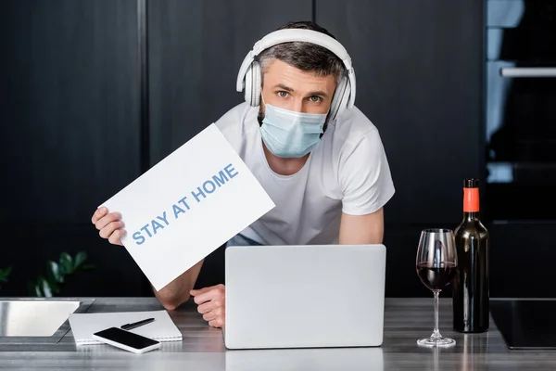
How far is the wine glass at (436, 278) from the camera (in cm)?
248.4
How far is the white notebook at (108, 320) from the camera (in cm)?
261.2
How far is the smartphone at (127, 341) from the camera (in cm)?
250.9
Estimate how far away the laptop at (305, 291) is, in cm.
247.9
